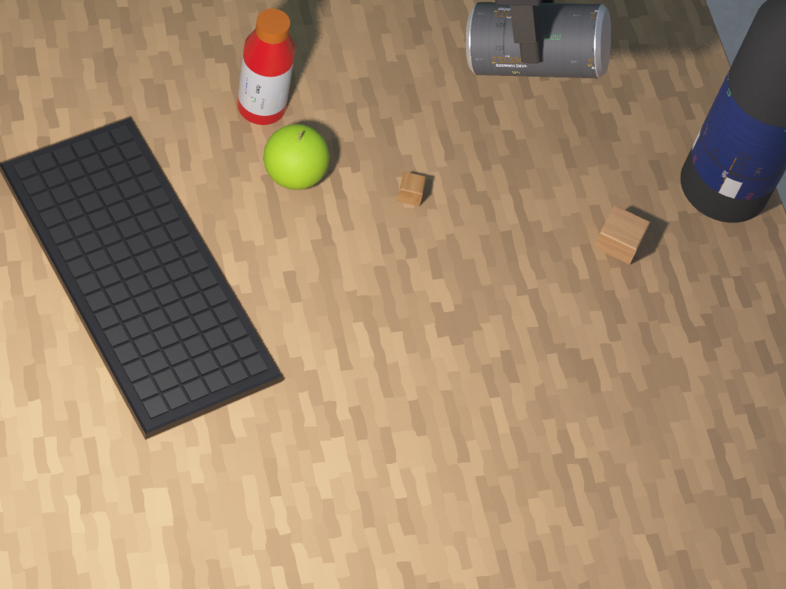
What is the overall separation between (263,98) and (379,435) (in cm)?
34.1

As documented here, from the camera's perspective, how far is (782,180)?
2.936 meters

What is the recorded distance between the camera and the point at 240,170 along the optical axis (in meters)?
1.730

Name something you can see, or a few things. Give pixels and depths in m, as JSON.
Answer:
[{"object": "can", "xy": [560, 41], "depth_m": 1.650}, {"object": "keyboard", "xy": [140, 277], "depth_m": 1.636}]

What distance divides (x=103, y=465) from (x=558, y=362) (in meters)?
0.415

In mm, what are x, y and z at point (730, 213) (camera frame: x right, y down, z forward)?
(319, -77, 1767)

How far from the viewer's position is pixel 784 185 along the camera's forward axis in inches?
115.39

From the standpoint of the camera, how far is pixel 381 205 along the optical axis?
1.733 metres

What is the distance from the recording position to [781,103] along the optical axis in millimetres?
1622

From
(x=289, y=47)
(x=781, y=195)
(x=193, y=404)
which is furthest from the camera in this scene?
(x=781, y=195)

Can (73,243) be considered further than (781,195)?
No

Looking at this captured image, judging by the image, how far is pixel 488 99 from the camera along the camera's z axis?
1.815 m

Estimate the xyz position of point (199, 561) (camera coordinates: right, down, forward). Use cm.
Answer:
(-15.8, 21.8, 152.6)

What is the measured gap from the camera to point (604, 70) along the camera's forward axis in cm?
167.4

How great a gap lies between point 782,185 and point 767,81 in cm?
135.3

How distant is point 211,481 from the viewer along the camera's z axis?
1.564 meters

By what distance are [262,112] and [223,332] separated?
9.35 inches
